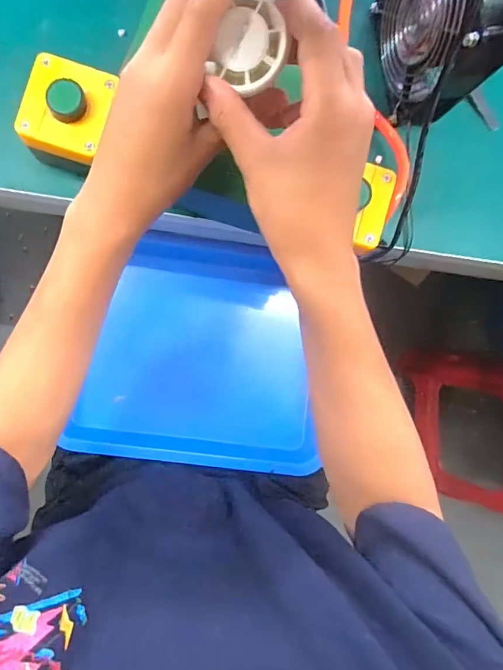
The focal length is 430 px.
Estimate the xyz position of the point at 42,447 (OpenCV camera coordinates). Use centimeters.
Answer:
(-17.7, 9.4, 34.3)

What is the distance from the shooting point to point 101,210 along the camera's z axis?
26.9cm

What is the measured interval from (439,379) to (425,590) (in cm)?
74.7

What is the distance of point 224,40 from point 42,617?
34.9cm

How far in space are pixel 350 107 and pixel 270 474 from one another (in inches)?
15.33

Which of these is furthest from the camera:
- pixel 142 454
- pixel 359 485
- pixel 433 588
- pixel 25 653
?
pixel 142 454

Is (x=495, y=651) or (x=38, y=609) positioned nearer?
(x=38, y=609)

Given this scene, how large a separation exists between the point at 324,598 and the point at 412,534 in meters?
0.077

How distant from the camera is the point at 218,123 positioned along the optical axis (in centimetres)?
25.3

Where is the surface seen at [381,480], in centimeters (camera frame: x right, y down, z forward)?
(9.2, 10.8, 34.2)

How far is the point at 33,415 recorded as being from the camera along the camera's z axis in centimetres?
32.2

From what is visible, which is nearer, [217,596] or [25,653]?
[25,653]

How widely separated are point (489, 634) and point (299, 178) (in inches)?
11.23

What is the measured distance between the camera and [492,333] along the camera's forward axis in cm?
84.8

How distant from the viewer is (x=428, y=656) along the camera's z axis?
25.6 cm

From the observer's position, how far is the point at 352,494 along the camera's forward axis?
36.8cm

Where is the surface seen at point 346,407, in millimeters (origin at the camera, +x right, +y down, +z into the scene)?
(65, 53, 333)

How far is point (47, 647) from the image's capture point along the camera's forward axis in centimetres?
22.7

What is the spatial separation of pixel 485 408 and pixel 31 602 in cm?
87.5

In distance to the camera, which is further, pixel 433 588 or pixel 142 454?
pixel 142 454

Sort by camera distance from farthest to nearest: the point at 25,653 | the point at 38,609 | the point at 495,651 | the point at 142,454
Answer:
the point at 142,454, the point at 495,651, the point at 38,609, the point at 25,653

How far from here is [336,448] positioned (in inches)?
14.26

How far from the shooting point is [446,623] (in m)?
0.276
